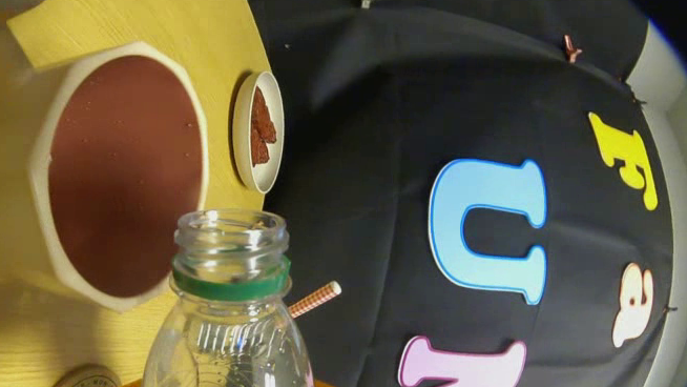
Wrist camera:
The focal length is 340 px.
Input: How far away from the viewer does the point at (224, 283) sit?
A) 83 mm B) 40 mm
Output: A
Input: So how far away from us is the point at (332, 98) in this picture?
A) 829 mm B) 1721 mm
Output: A
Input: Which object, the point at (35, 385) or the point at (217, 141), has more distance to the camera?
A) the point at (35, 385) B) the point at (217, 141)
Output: B
